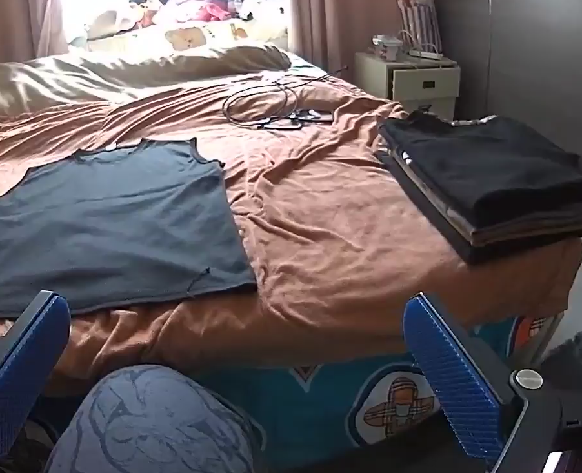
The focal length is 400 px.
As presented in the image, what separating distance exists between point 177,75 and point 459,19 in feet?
4.460

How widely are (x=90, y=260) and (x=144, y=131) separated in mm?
580

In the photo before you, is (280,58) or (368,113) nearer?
(368,113)

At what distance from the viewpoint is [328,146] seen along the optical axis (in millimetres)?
822

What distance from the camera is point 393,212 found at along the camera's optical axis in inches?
24.26

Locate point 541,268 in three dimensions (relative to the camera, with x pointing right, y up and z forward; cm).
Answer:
(39.5, -6.5, 54.7)

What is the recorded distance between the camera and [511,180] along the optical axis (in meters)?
0.494

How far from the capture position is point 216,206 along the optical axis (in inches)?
24.60

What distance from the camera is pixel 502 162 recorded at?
55.1 centimetres

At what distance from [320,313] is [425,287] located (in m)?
0.144

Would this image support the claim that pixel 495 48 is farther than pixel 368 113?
Yes

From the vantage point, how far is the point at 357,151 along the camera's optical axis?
82.1 centimetres

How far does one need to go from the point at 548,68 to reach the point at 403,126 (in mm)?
1055

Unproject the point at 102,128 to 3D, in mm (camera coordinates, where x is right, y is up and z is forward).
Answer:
(-524, 293, 1010)

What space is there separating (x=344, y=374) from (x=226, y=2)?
2.011 meters

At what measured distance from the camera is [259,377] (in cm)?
47.8

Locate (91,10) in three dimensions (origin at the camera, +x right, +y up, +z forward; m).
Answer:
(-1.016, 1.157, 1.657)

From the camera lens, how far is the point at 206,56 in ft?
4.601

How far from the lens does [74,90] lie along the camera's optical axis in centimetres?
120.9

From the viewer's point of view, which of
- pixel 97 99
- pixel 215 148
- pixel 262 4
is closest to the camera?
pixel 215 148

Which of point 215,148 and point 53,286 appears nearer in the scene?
point 53,286

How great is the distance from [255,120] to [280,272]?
628mm

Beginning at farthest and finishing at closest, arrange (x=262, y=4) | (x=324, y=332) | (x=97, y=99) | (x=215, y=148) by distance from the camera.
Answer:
(x=262, y=4) → (x=97, y=99) → (x=215, y=148) → (x=324, y=332)
